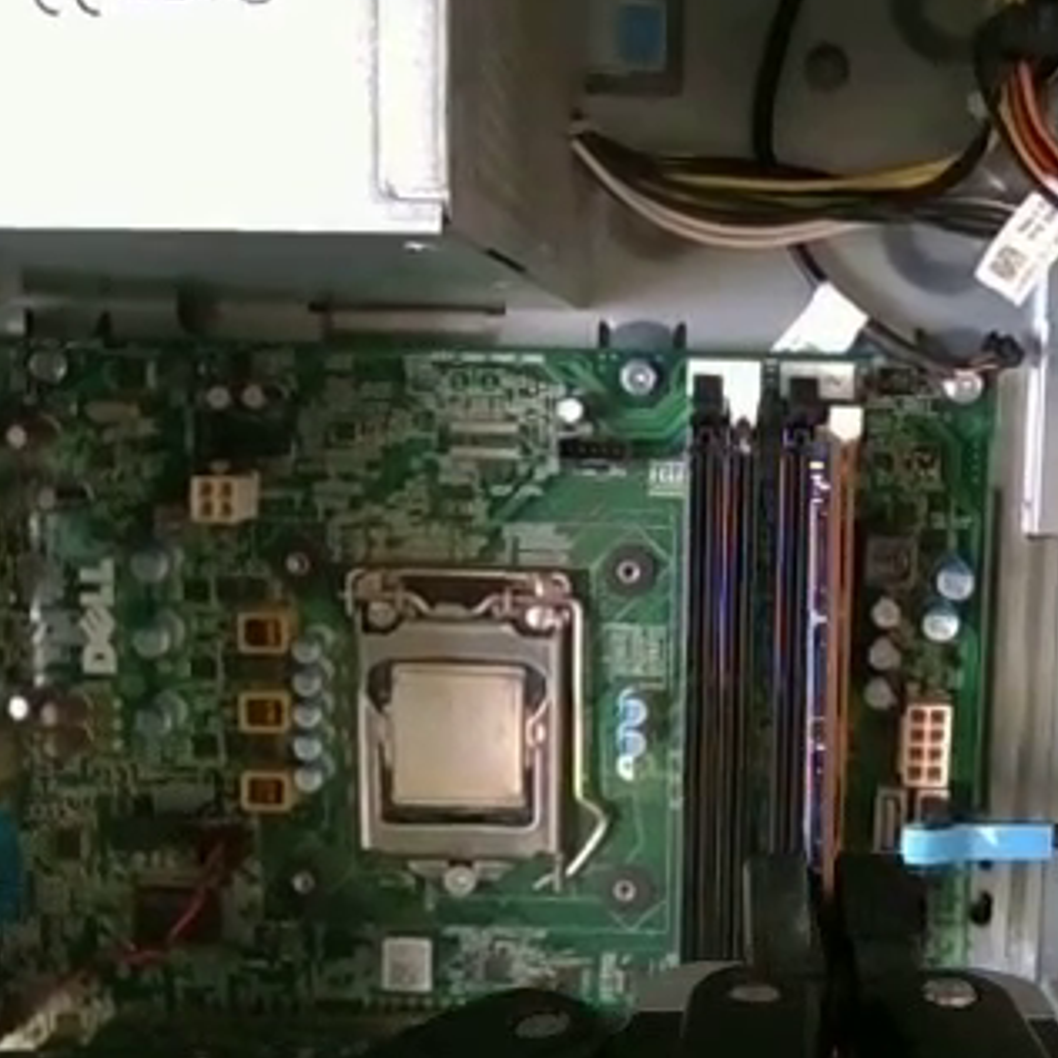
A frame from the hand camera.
The width of the processor socket located at x=470, y=711 is five centimetres.
